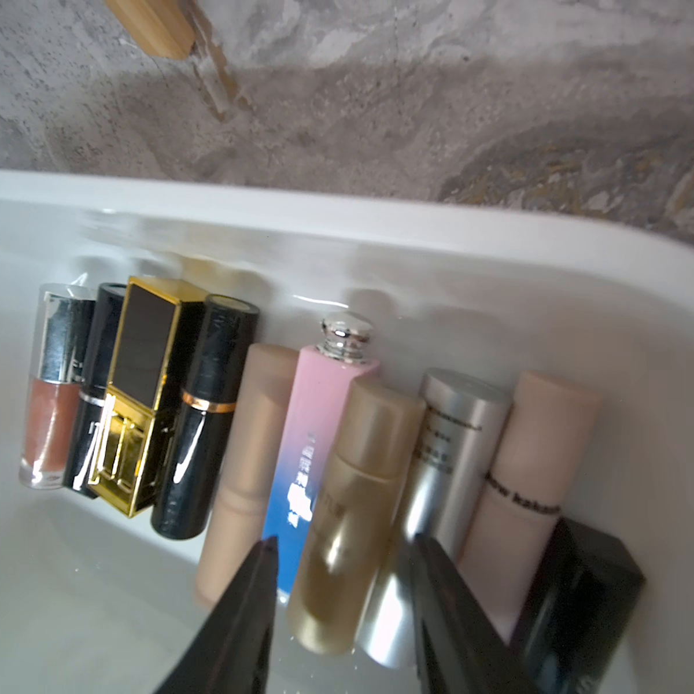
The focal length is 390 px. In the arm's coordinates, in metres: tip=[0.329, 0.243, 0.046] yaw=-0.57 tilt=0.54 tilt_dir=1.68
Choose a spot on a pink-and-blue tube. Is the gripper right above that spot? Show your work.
Pink-and-blue tube: pixel (314, 432)
Spot straight below the gripper: (355, 558)
Offset right in the picture: about -0.015 m
Offset up in the picture: about 0.026 m
Picture right, in the arm's axes = (cos(yaw), sin(yaw)) = (cos(-0.57), sin(-0.57)) = (0.842, -0.540)
Picture up, in the arm's axes = (-sin(yaw), cos(yaw)) = (0.540, 0.842)
Move = offset right * picture right + offset up * picture up = -0.015 * (0.842, -0.540) + 0.026 * (0.540, 0.842) = (0.001, 0.030) m
Target = tip + move = (0.329, 0.243) + (0.001, 0.030) = (0.330, 0.273) m
Distance to move = sqrt(0.001^2 + 0.030^2) = 0.030 m
Lined up (within 0.02 m)? 0.030 >= 0.02, so no
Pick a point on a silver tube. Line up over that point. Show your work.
Silver tube: pixel (453, 445)
Spot straight below the gripper: (355, 558)
Offset right in the picture: about 0.023 m
Offset up in the picture: about 0.028 m
Picture right, in the arm's axes = (cos(yaw), sin(yaw)) = (cos(-0.57), sin(-0.57)) = (0.842, -0.540)
Picture up, in the arm's axes = (-sin(yaw), cos(yaw)) = (0.540, 0.842)
Move = offset right * picture right + offset up * picture up = 0.023 * (0.842, -0.540) + 0.028 * (0.540, 0.842) = (0.034, 0.011) m
Target = tip + move = (0.329, 0.243) + (0.034, 0.011) = (0.363, 0.254) m
Distance to move = sqrt(0.034^2 + 0.011^2) = 0.036 m
Lined up before the move (within 0.02 m)? 0.036 >= 0.02, so no
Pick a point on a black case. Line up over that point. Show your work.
Black case: pixel (578, 600)
Spot straight below the gripper: (355, 558)
Offset right in the picture: about 0.051 m
Offset up in the picture: about -0.005 m
Picture right, in the arm's axes = (cos(yaw), sin(yaw)) = (cos(-0.57), sin(-0.57)) = (0.842, -0.540)
Picture up, in the arm's axes = (-sin(yaw), cos(yaw)) = (0.540, 0.842)
Move = offset right * picture right + offset up * picture up = 0.051 * (0.842, -0.540) + (-0.005) * (0.540, 0.842) = (0.040, -0.032) m
Target = tip + move = (0.329, 0.243) + (0.040, -0.032) = (0.369, 0.211) m
Distance to move = sqrt(0.040^2 + (-0.032)^2) = 0.051 m
Lined up before the move (within 0.02 m)? 0.051 >= 0.02, so no
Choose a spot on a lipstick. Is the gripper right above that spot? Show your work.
Lipstick: pixel (357, 480)
Spot straight below the gripper: (355, 558)
Offset right in the picture: about 0.000 m
Offset up in the picture: about 0.018 m
Picture right, in the arm's axes = (cos(yaw), sin(yaw)) = (cos(-0.57), sin(-0.57)) = (0.842, -0.540)
Picture up, in the arm's axes = (-sin(yaw), cos(yaw)) = (0.540, 0.842)
Move = offset right * picture right + offset up * picture up = 0.000 * (0.842, -0.540) + 0.018 * (0.540, 0.842) = (0.010, 0.015) m
Target = tip + move = (0.329, 0.243) + (0.010, 0.015) = (0.339, 0.258) m
Distance to move = sqrt(0.010^2 + 0.015^2) = 0.018 m
Lined up (within 0.02 m)? 0.018 < 0.02, so yes
